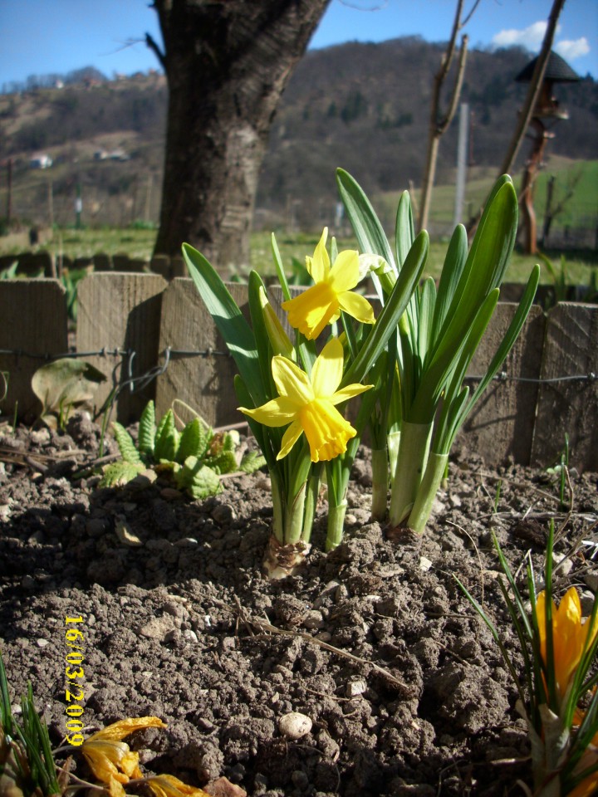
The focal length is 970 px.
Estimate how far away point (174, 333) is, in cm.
80.7
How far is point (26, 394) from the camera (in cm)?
82.7
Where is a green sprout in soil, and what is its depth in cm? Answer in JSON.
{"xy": [178, 454], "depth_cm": 70.2}
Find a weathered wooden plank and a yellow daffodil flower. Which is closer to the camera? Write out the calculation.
Weathered wooden plank: pixel (507, 395), depth ~ 76.6 cm
Yellow daffodil flower: pixel (311, 404), depth ~ 50.9 cm
Compare the depths: 50.9 < 76.6
Answer: yellow daffodil flower
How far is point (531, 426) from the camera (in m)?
0.764
